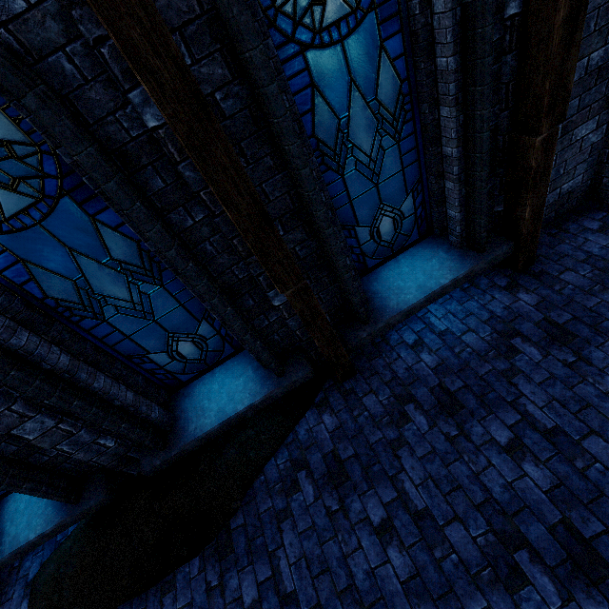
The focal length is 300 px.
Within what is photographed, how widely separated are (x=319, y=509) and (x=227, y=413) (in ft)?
4.91

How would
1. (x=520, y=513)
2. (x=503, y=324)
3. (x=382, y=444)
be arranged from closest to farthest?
(x=520, y=513) < (x=382, y=444) < (x=503, y=324)

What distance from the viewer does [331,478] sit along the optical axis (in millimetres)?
3443

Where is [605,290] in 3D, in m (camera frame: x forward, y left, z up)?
(3.61, -3.57, 0.16)

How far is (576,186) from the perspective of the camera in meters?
4.22

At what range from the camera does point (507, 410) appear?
321 cm

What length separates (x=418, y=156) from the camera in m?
3.51

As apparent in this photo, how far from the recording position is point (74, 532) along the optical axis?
412 centimetres

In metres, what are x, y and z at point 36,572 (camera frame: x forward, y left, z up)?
(4.09, 3.60, -3.60)

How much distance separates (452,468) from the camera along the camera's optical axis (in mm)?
3070

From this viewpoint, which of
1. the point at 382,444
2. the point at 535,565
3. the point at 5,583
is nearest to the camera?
the point at 535,565

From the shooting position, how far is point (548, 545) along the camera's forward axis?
2.49 m

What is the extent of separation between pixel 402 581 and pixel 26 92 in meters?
4.42

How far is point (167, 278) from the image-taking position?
3.25 meters

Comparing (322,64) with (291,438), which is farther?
(291,438)

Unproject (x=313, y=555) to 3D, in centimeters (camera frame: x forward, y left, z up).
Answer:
(305, -9, -251)

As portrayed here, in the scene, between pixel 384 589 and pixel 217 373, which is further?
pixel 217 373

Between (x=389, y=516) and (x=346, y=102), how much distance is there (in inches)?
159

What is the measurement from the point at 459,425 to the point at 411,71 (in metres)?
3.63

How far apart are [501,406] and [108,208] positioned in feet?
14.2

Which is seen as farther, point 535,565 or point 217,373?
point 217,373

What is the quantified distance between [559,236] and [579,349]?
1.88 meters

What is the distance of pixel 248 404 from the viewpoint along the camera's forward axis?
149 inches
